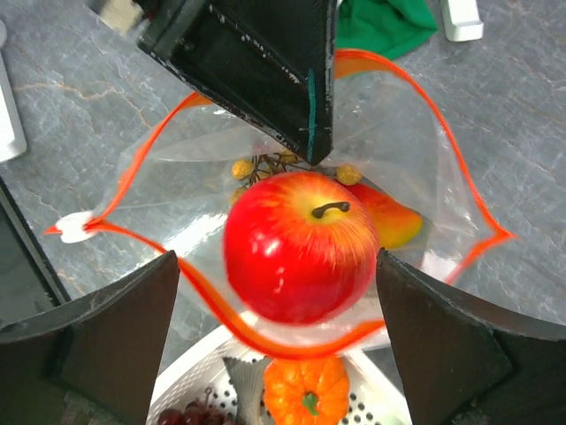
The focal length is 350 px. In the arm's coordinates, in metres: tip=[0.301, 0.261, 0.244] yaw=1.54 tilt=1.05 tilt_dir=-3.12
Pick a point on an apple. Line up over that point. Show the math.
Apple: at (297, 246)
Where the gripper would land: (279, 263)
Error right in the picture ≈ 0.009 m
Error up in the picture ≈ 0.007 m
Picture right, in the arm's axes = (cos(yaw), sin(yaw)) = (cos(1.54), sin(1.54)) = (0.031, 1.000)
Picture up, in the arm's axes = (-sin(yaw), cos(yaw)) = (-1.000, 0.031)
Move = error right · picture right + error up · picture up = 0.009 · (0.031, 1.000) + 0.007 · (-1.000, 0.031) = (-0.007, 0.009) m
Goal = tip + move = (0.301, 0.261) + (-0.007, 0.009) = (0.294, 0.270) m
Length of the move = √((-0.007)² + 0.009²) = 0.011 m
Lined up before the move (within 0.02 m)? 0.011 < 0.02, so yes
